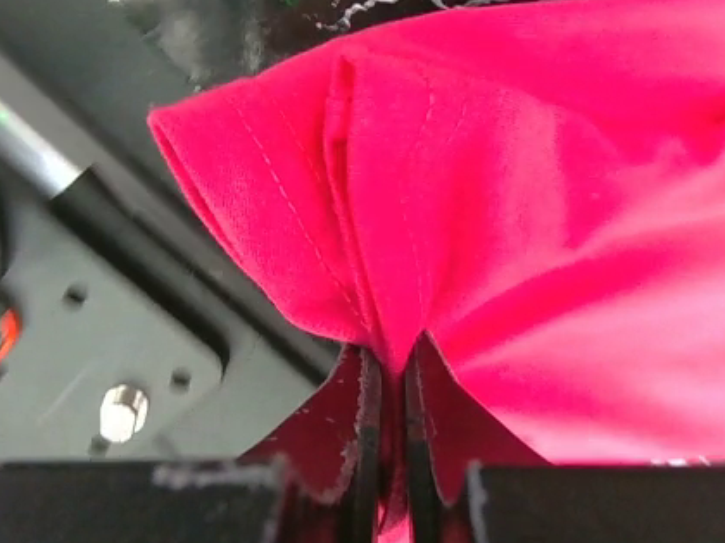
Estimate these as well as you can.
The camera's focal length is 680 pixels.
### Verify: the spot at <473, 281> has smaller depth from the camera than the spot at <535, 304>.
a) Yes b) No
a)

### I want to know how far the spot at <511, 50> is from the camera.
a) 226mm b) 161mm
b)

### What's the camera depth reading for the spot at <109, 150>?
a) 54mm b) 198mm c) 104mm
b)

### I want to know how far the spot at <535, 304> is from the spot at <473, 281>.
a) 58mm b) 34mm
b)

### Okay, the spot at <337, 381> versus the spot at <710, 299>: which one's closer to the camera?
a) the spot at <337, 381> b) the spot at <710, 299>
a)

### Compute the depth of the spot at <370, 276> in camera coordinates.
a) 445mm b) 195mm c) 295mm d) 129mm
d)

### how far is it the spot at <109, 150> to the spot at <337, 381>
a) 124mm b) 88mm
a)

